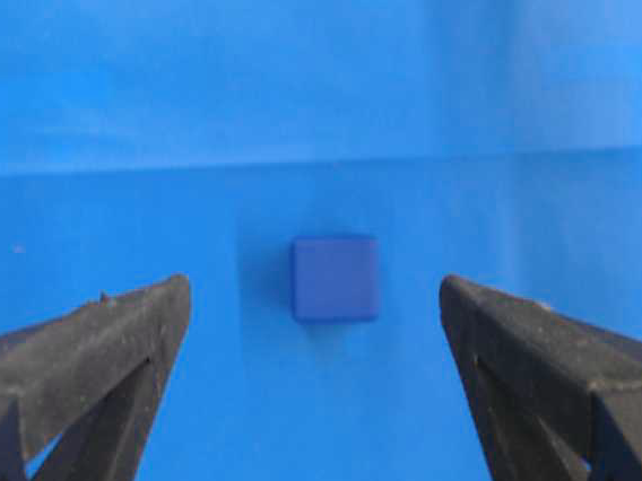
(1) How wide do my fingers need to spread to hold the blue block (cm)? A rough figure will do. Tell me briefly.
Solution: About 4 cm, judging by the image.
